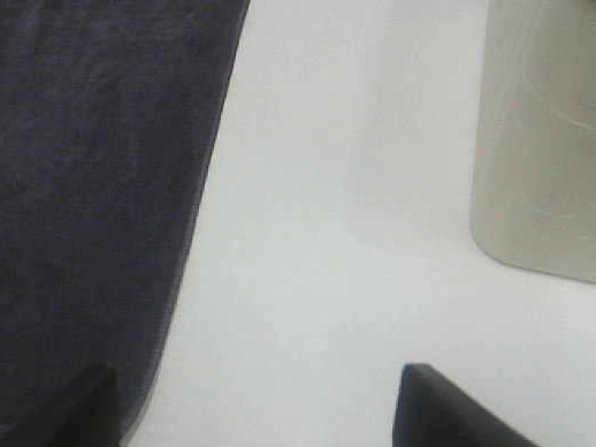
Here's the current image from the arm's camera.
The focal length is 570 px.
the beige bin at (554, 138) left or right of hand:
right
fingertip plane to the beige bin at (554, 138) (mm):
196
